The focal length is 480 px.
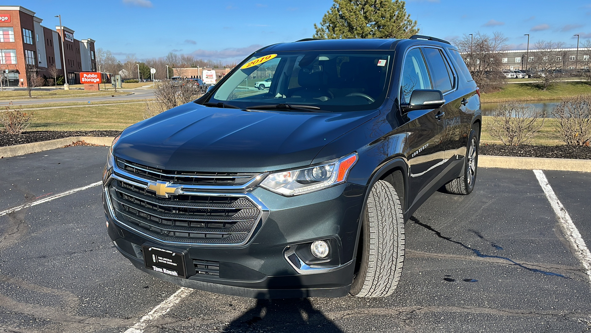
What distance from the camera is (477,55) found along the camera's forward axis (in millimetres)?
51312

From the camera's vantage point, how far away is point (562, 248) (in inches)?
173

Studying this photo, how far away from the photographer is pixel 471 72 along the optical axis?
167ft

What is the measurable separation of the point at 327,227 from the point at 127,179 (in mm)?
1322

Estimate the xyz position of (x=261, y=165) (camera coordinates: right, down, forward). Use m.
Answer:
(-0.19, -0.01, 2.67)

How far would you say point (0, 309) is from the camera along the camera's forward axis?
10.8 feet

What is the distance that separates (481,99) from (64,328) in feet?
154

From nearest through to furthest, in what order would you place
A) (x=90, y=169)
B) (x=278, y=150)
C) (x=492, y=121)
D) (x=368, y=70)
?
(x=278, y=150)
(x=368, y=70)
(x=90, y=169)
(x=492, y=121)

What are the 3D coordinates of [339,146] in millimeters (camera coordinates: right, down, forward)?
(264, -118, 2844)

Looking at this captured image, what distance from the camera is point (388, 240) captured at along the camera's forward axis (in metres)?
3.12

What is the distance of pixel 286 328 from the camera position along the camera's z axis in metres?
2.98

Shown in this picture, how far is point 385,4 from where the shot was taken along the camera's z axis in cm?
3269

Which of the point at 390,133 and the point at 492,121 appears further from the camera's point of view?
the point at 492,121

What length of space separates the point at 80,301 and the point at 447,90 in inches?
155

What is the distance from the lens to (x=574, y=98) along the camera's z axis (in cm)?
995

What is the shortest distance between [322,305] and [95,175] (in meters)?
5.44

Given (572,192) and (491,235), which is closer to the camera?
(491,235)

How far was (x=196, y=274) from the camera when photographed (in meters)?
2.84

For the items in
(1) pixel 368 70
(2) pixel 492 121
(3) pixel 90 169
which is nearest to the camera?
(1) pixel 368 70

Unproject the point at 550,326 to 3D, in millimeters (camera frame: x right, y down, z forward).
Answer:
(1605, 1006, 2992)

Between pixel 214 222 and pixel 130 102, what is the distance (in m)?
30.1

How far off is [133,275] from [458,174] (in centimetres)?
366

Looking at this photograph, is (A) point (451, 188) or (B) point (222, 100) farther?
(A) point (451, 188)
